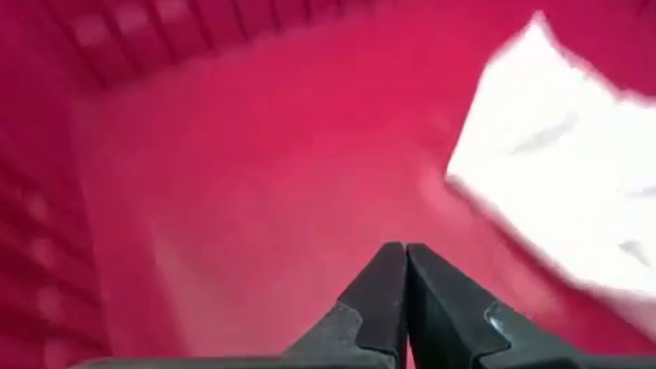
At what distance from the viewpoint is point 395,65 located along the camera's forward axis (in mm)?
339

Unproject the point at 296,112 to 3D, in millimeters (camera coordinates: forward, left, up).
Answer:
(320, 21, 50)

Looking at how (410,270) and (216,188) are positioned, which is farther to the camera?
(216,188)

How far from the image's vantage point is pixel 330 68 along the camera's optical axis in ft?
1.11

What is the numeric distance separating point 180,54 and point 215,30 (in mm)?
30

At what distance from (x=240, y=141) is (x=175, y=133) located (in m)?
0.04

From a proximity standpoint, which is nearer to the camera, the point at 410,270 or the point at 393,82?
the point at 410,270

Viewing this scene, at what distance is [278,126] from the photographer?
315 mm

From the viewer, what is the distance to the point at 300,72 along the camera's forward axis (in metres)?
0.34

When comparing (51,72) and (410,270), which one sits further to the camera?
(51,72)

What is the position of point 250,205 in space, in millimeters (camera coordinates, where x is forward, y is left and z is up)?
(289, 48, -13)

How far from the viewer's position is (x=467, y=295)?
0.246ft

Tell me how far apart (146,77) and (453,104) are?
219 mm

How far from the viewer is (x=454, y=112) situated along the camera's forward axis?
0.32 m

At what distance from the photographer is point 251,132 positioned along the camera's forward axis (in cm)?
31.3

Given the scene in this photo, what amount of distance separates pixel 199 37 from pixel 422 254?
0.28m

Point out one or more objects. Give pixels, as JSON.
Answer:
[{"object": "small whitish cloth", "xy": [617, 216]}]

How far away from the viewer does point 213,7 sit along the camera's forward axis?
0.31 m
